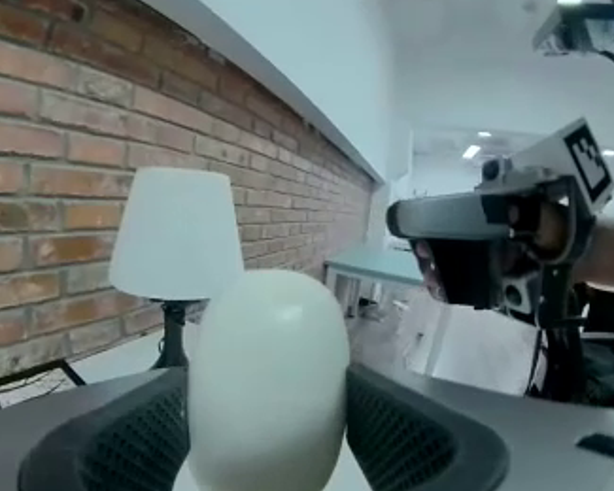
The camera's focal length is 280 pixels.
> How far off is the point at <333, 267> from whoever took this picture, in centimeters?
Approx. 168.8 cm
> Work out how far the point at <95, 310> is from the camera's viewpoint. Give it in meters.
Approx. 0.437 m
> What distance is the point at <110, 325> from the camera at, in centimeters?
Approx. 47.0 cm
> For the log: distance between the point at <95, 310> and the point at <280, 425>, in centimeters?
Approx. 52.7 cm
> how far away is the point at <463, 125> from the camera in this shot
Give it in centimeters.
Approx. 259.8 cm
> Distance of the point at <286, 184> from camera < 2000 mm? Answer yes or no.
Yes
